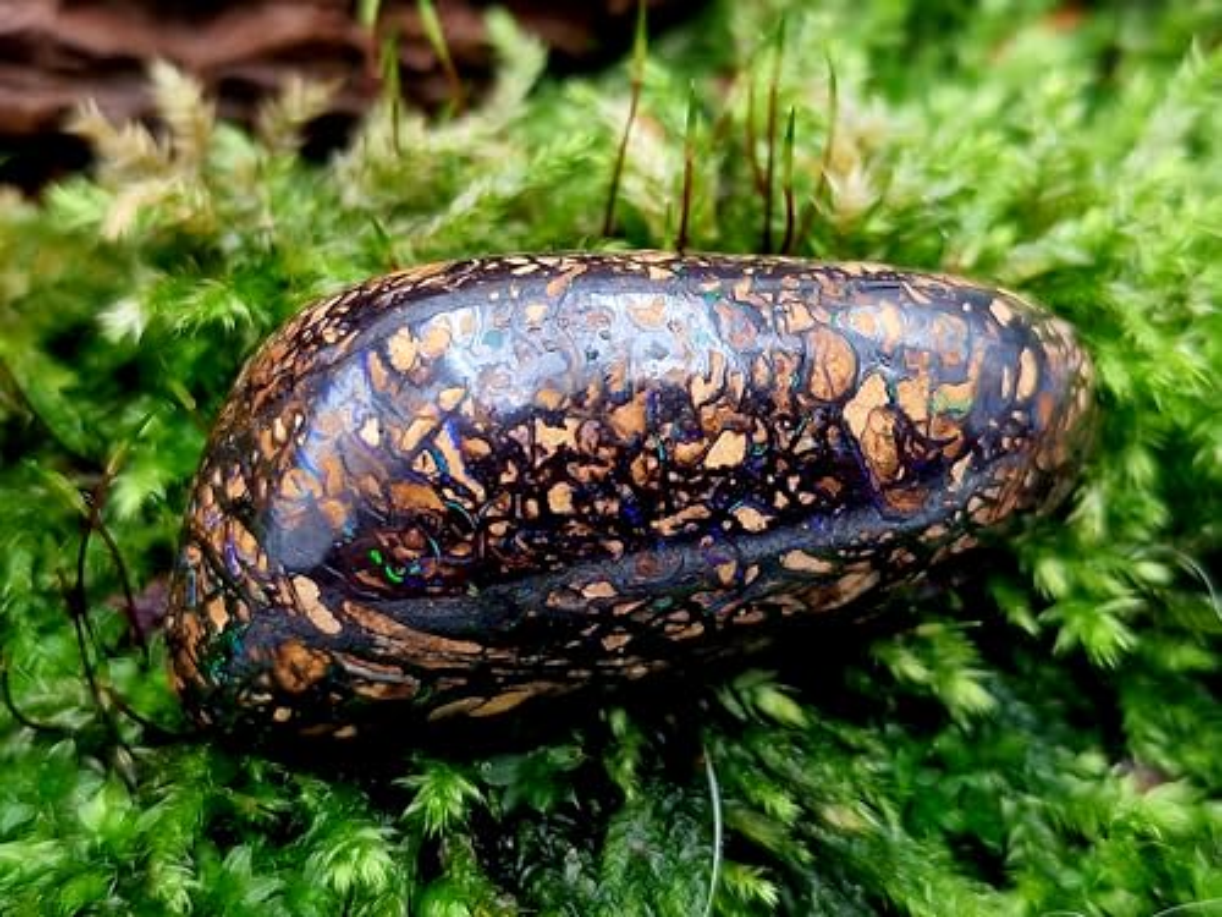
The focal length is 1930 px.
Would the polished opal stone at (x=595, y=473) go between two walls 2 inches apart? (yes/no)
yes

Give the depth of the polished opal stone at (x=595, y=473) relative to the camera. Roughly is fine.
~3 inches

